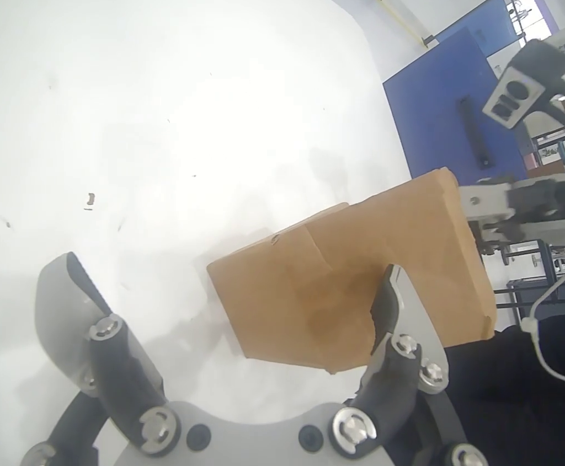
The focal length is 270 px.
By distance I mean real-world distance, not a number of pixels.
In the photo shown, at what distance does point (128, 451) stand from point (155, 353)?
0.118 metres

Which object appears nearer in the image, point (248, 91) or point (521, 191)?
point (521, 191)

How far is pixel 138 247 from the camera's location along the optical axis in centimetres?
16.5

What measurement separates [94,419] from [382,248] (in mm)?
132

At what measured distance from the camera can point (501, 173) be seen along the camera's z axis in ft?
1.627

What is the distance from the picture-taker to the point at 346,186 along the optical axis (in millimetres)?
357

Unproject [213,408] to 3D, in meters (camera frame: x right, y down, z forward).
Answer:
(-0.047, 0.121, 0.168)

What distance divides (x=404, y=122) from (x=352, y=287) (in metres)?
0.568

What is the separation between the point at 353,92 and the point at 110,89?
376 millimetres

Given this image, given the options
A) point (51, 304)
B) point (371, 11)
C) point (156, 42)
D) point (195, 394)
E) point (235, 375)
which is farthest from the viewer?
point (371, 11)

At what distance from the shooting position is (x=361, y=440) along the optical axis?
0.053m

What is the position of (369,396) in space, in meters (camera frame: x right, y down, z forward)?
(0.023, 0.043, 0.067)

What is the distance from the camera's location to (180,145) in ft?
0.681

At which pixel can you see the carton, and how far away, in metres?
(356,272), 0.134 metres

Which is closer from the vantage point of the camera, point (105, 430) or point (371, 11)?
point (105, 430)

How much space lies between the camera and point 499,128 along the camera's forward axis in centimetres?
49.7

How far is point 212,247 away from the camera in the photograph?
0.661 ft

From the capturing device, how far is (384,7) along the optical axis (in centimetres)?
323.2
